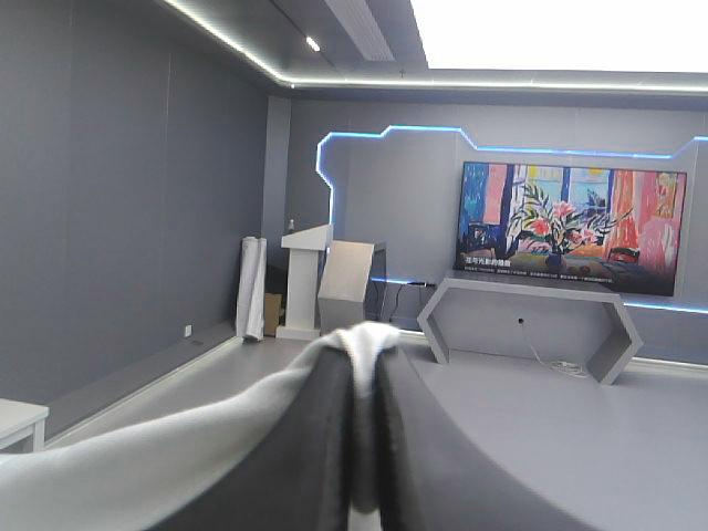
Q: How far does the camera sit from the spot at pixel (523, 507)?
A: 6.7 centimeters, roughly.
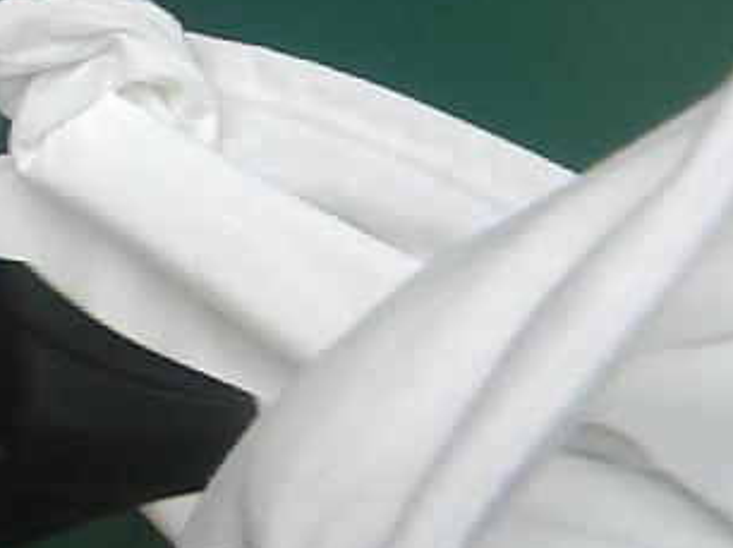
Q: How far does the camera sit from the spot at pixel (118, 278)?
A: 38.3 centimeters, roughly.
